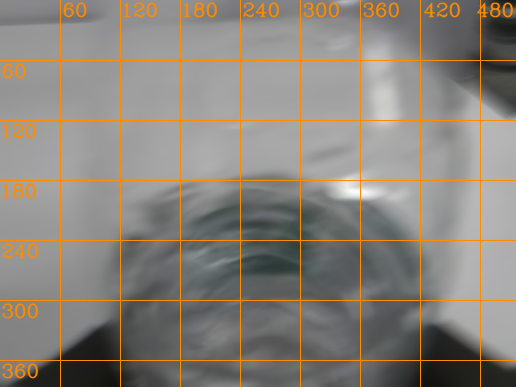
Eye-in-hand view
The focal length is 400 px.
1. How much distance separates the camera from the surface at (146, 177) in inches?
10.2in
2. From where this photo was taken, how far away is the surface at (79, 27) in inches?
19.7in
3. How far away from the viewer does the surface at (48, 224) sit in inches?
8.5in
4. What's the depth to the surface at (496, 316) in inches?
6.6in
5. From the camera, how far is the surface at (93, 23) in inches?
20.0in
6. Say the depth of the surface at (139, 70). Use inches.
15.0in
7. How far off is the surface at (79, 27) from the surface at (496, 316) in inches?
20.7in
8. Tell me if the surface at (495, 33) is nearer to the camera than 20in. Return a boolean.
false
